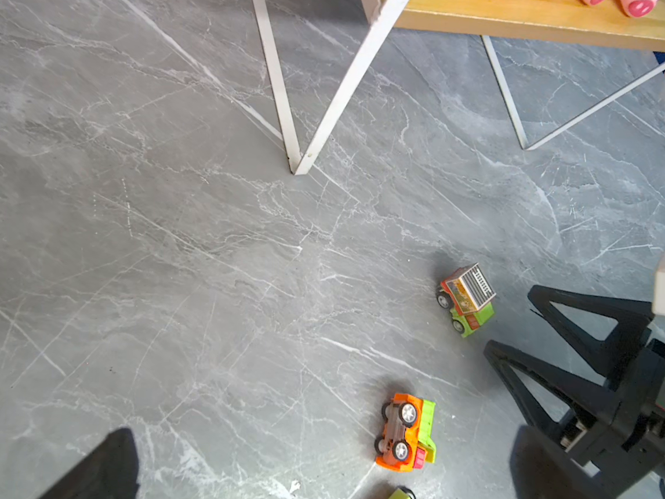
Can you tell if the surface at (581, 238) is closer to the camera than the surface at (128, 165)?
(a) Yes (b) No
-> b
What depth does the camera see the surface at (251, 498) at?
(a) 5.0 in (b) 10.0 in
-> b
What depth would a depth sensor at the camera report for the surface at (335, 440)?
(a) 11.2 in (b) 6.0 in
-> a
Does the gap between the lens and the surface at (406, 83) exceed 9.7 in?
(a) No (b) Yes
-> b
